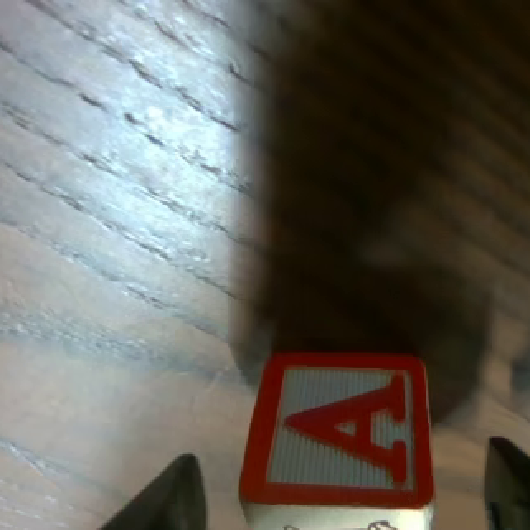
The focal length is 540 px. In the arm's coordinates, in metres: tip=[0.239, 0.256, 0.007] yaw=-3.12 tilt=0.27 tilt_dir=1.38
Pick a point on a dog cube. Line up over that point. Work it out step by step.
Dog cube: at (335, 489)
Spot straight below the gripper: (327, 491)
Error right in the picture ~ 0.001 m
Error up in the picture ~ 0.014 m
Picture right, in the arm's axes = (cos(yaw), sin(yaw)) = (cos(-3.12), sin(-3.12)) = (-1.000, -0.022)
Picture up, in the arm's axes = (-sin(yaw), cos(yaw)) = (0.022, -1.000)
Move = error right * picture right + error up * picture up = 0.001 * (-1.000, -0.022) + 0.014 * (0.022, -1.000) = (-0.001, -0.014) m
Goal = tip + move = (0.239, 0.256) + (-0.001, -0.014) = (0.238, 0.242) m
Distance to move = sqrt((-0.001)**2 + (-0.014)**2) = 0.014 m
Lined up already (within 0.02 m)? 0.014 < 0.02, so yes
